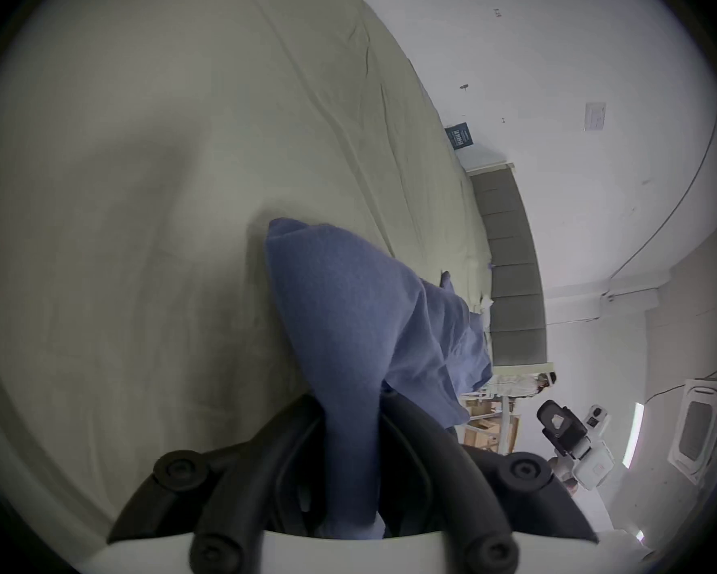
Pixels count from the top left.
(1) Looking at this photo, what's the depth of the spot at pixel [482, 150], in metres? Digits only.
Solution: 1.091
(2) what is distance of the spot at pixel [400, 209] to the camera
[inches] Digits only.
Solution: 8.7
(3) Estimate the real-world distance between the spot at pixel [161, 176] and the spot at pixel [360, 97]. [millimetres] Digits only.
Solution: 198
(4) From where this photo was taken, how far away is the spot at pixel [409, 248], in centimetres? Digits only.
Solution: 23.3
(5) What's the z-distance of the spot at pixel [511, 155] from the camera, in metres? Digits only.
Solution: 1.069
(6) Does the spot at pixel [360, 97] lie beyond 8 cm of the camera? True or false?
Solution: true
